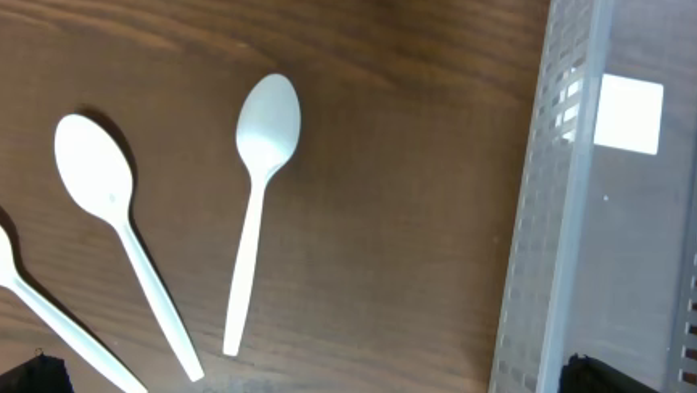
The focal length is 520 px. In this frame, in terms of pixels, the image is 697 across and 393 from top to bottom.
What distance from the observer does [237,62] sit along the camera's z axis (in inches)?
12.49

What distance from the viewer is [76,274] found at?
29.5 cm

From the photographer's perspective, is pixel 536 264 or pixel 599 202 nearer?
pixel 536 264

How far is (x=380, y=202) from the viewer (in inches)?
12.48

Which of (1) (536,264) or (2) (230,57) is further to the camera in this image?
(2) (230,57)

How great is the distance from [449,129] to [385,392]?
0.161 meters

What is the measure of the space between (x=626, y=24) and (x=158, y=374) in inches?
14.07

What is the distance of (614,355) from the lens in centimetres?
32.0

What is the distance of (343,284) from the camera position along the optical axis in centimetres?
31.0

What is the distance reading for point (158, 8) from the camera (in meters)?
0.316

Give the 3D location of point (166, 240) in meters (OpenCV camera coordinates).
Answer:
(-0.108, 0.026, 0.302)

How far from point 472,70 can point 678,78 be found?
130 mm

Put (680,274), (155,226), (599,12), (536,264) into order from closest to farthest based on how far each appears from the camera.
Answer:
(599,12) → (536,264) → (155,226) → (680,274)

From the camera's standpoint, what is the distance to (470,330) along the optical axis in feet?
1.032

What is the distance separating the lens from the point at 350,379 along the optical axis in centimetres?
30.5

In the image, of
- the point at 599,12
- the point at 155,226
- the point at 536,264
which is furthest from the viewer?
the point at 155,226

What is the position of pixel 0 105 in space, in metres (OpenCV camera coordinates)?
(-0.211, -0.055, 0.300)

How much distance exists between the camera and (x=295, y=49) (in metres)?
0.322

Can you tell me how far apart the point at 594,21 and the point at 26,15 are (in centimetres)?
31.9

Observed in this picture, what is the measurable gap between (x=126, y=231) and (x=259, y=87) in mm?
116

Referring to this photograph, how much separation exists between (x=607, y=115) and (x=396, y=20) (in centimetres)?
14.3

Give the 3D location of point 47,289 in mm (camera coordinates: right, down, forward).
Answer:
(-177, 54, 292)

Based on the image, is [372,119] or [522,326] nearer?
[522,326]
